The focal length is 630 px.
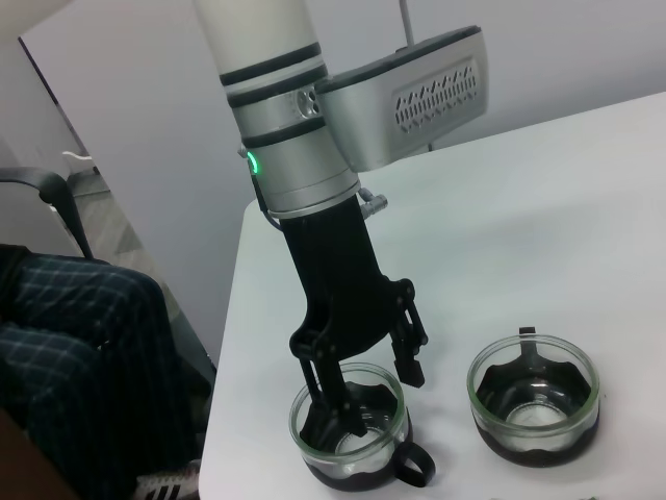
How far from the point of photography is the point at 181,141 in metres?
0.738

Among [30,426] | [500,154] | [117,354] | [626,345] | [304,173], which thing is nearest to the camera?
[304,173]

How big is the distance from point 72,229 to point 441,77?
1319mm

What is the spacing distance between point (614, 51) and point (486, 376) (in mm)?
448

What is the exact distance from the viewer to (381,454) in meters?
0.379

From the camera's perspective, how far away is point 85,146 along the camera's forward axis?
74.5cm

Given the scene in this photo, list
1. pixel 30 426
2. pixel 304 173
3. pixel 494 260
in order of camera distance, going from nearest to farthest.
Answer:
pixel 304 173 < pixel 494 260 < pixel 30 426

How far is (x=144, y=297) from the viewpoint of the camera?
4.027 feet

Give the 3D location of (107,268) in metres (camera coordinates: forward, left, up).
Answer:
(1.255, 0.458, -0.031)

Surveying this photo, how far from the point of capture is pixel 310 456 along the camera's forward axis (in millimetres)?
383

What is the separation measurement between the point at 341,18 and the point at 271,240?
0.239 metres

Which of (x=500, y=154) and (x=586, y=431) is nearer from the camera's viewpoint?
(x=586, y=431)

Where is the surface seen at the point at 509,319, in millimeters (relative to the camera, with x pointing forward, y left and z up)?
(483, -130, -51)

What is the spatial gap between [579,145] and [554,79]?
0.338ft

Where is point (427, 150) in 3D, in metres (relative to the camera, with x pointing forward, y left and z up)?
(0.751, -0.105, 0.122)

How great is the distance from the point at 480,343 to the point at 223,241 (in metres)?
0.448

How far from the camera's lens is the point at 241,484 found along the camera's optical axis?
0.437 metres

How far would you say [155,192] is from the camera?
78.3 cm

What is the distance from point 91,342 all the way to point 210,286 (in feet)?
1.481

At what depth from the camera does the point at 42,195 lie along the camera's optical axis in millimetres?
1385

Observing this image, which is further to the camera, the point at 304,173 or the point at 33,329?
the point at 33,329

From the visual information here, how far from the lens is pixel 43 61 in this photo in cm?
67.9

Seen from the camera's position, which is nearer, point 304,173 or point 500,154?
point 304,173
